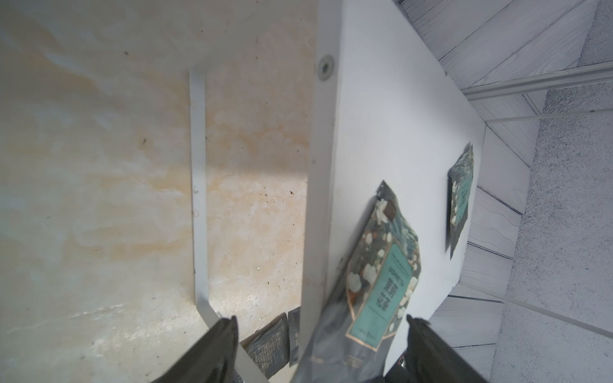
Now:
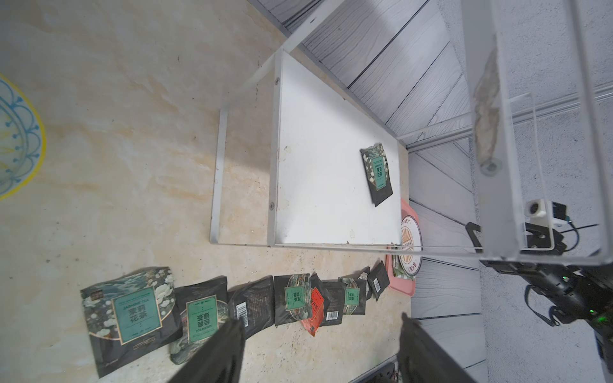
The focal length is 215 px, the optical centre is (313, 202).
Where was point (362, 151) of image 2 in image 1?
[451, 175]
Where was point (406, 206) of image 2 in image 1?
hidden
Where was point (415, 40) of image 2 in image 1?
out of view
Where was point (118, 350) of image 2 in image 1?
out of view
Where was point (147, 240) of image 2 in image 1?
[85, 340]
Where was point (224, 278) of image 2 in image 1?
hidden
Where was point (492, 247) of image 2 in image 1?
moved
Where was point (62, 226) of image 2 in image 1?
out of view
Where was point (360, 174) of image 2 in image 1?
[443, 220]
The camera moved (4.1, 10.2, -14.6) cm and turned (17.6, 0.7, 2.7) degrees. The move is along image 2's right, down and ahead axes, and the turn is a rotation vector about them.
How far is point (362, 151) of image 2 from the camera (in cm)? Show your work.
In image 1: (451, 175)
Lens distortion: small
With the camera's turn undone = (451, 175) rotated by (-17.6, -0.7, -2.7) degrees = (448, 235)
Shift in x = 448 − 362 = 86 px
Pixels from centre = 448 − 313 = 135 px
Depth = (focal length × move right − pixels from centre × move ahead) ÷ shift = (215 × 4.1 − 135 × (-14.6)) ÷ 86 = (881.5 − (-1971)) ÷ 86 = 2852.5 ÷ 86 = 33.2 cm
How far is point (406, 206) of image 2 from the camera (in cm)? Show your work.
In image 1: hidden, so can't triangulate
Depth ≈ 79.9 cm
